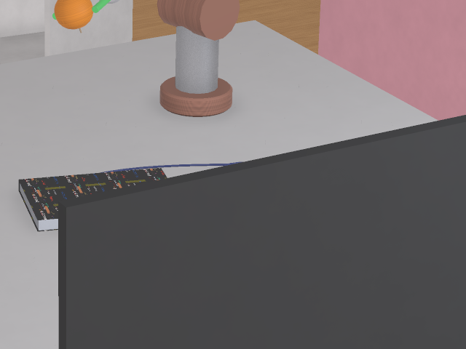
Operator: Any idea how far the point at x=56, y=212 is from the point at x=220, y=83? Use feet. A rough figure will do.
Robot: Approx. 2 feet
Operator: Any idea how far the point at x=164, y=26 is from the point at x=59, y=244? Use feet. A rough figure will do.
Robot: Approx. 12 feet
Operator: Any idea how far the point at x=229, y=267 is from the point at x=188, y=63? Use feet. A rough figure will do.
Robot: Approx. 4 feet
